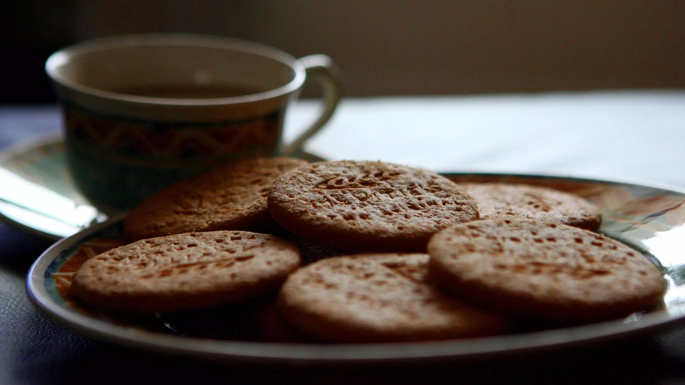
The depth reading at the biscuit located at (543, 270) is 10.1 inches.
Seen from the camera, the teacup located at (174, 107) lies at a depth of 13.0 inches.
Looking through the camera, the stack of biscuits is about 10.8 inches away.
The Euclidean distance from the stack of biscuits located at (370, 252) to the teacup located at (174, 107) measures 3.8 inches.
